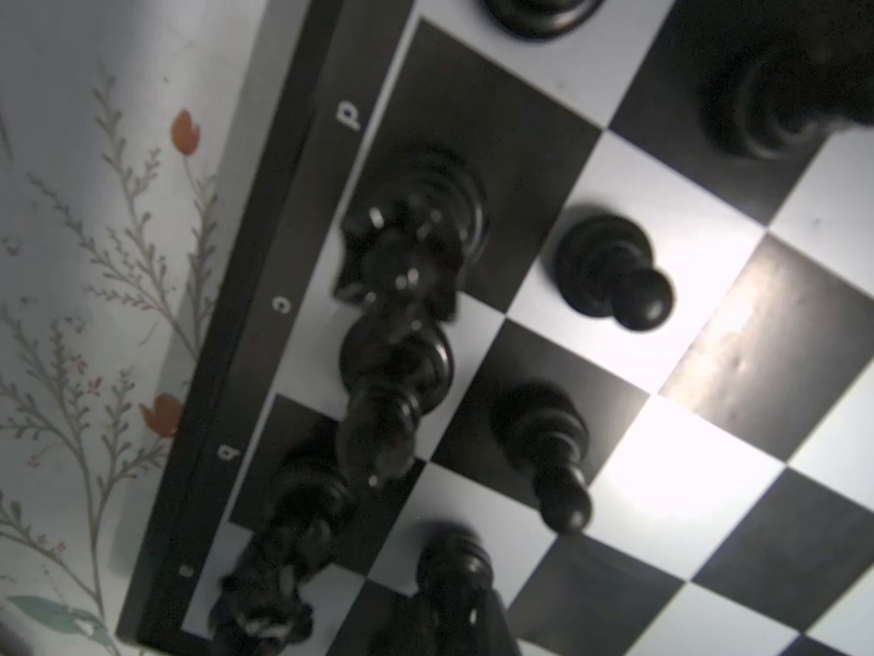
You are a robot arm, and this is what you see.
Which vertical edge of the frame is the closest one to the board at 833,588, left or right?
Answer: right
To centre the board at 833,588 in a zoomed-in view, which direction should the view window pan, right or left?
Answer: right
